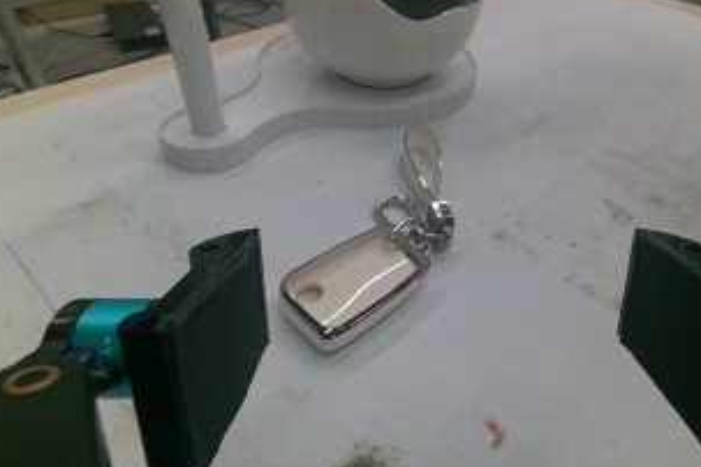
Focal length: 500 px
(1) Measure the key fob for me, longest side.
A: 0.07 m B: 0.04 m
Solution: A
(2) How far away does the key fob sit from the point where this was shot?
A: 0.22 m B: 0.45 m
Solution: A
